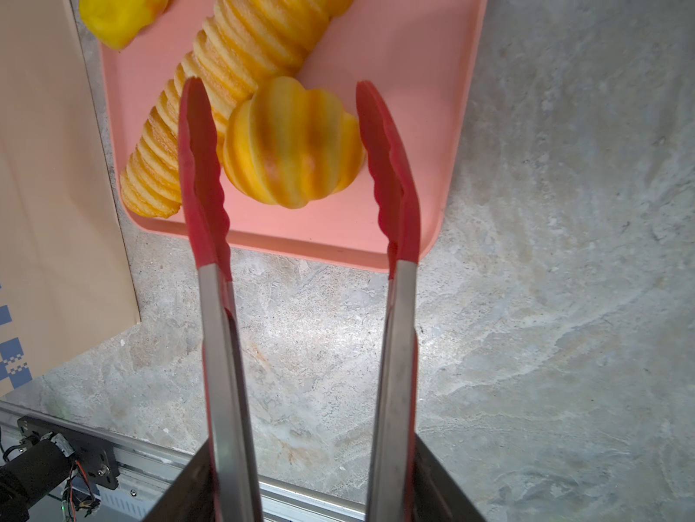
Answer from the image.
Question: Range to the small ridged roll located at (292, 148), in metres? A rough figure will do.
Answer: 0.16 m, roughly.

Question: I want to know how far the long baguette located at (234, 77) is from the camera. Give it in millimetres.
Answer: Its depth is about 180 mm.

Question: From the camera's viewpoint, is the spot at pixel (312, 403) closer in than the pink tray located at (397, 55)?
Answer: no

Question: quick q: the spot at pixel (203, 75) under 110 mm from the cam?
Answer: no

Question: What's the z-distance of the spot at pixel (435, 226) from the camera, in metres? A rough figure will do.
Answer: About 0.19 m from the camera.

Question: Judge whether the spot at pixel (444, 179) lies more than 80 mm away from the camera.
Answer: yes

